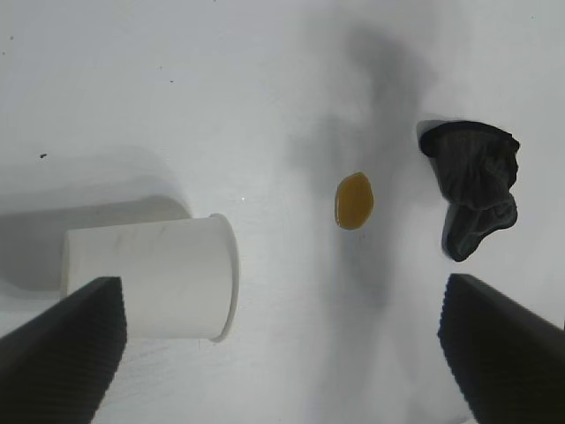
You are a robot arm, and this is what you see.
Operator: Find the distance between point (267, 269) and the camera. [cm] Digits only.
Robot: 32.7
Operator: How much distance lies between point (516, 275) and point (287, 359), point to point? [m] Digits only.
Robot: 0.356
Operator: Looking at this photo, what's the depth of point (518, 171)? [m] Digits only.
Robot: 0.523
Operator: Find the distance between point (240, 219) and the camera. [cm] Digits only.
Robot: 30.5
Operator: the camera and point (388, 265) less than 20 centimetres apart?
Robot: no
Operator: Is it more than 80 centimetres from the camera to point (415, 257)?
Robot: no
